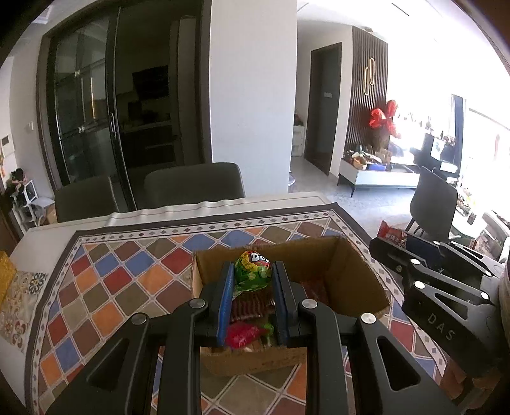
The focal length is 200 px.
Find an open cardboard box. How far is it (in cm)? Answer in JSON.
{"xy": [351, 271], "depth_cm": 27.0}
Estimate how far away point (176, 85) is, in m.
1.158
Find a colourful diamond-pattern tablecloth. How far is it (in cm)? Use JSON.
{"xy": [105, 287], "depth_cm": 34.4}
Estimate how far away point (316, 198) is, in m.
0.707
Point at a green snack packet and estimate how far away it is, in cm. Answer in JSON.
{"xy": [252, 276], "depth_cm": 11.4}
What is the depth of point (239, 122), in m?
1.223
